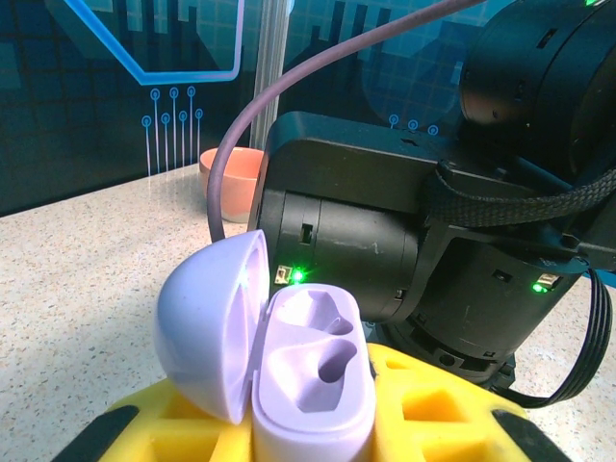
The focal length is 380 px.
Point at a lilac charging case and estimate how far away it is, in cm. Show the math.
Pixel: (314, 370)
Endpoints: (179, 266), (371, 438)
Span in the image = sqrt((371 - 179)**2 + (438 - 266)**2) = 258 px
Actual span ~ 4.2 cm
Depth = focal length * actual span / span in the image = 380 * 4.2 / 258 = 6.2 cm
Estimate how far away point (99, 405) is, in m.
0.261
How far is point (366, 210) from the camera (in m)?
0.120
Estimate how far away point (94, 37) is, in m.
0.466
